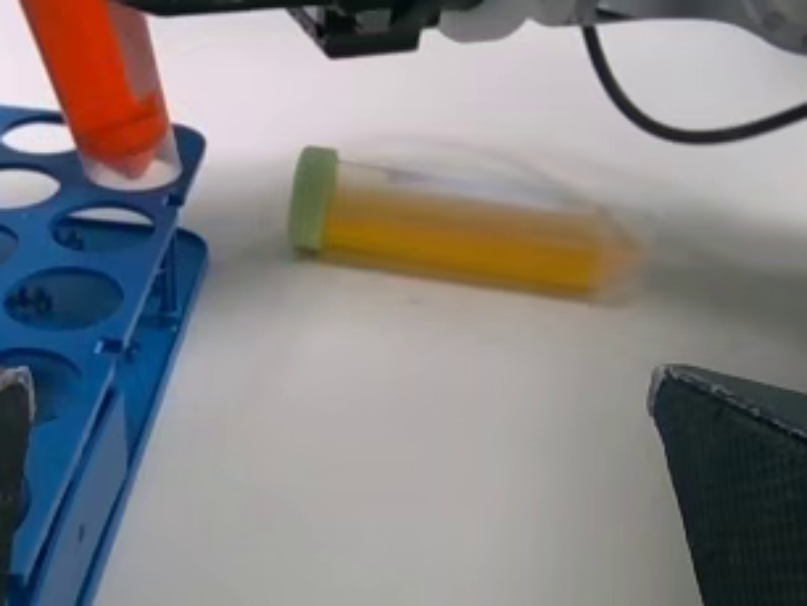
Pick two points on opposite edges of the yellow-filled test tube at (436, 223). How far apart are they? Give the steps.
Actual span: about 12.3 cm
Edges: (290, 197), (633, 258)
Span in the image = sqrt((633 - 290)^2 + (258 - 197)^2) = 348 px
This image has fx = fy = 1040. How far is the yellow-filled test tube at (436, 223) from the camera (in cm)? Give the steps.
Depth = focal length * actual span / span in the image = 1040 * 12.3 / 348 = 36.8 cm
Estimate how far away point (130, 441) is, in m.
0.271
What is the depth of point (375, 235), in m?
0.350
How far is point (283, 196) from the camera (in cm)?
39.0
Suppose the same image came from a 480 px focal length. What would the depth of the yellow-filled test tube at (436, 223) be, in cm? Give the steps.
Depth = focal length * actual span / span in the image = 480 * 12.3 / 348 = 17.0 cm
